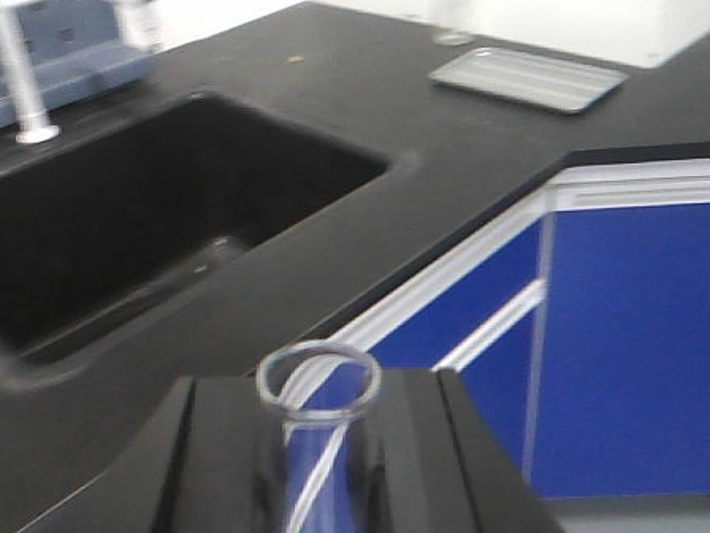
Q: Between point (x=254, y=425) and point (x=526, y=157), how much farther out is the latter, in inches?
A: 33.7 inches
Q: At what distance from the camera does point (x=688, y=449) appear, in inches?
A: 53.1 inches
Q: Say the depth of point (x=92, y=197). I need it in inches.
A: 43.6 inches
